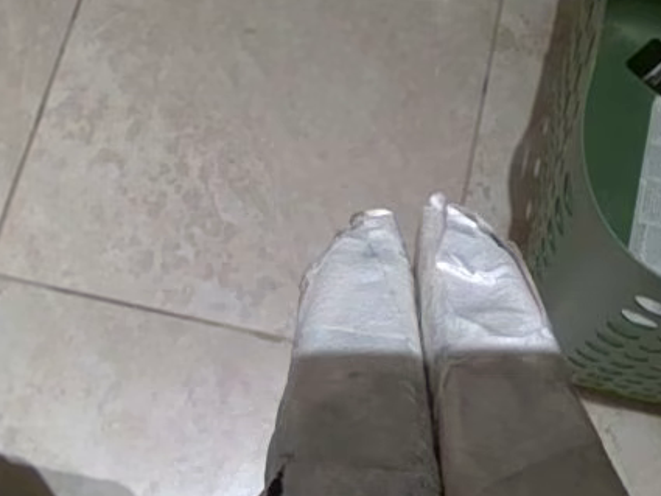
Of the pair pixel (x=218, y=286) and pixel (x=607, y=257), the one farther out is pixel (x=218, y=286).
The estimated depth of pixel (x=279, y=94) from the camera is 0.803 m.
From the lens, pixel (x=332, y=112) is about 0.799 m away.
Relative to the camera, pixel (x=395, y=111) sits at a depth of 0.800 m.
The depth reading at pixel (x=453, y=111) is 0.802 m.
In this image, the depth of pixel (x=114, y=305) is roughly 0.740 m.
